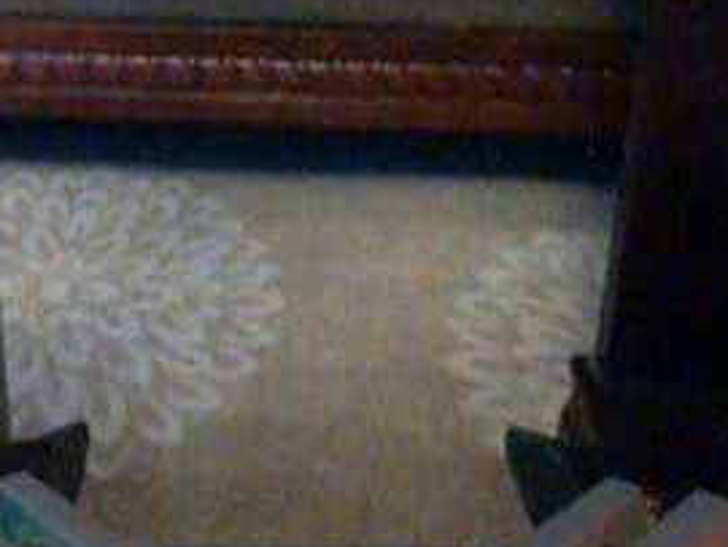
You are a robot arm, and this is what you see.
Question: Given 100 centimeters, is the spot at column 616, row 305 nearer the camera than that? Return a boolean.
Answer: True

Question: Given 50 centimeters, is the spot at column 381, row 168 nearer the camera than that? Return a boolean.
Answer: False

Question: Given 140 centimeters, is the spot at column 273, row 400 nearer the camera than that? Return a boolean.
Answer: True

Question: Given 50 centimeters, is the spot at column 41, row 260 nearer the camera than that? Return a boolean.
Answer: False

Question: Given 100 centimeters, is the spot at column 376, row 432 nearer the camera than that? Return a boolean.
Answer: True

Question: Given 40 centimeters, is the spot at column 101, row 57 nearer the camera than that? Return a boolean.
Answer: False

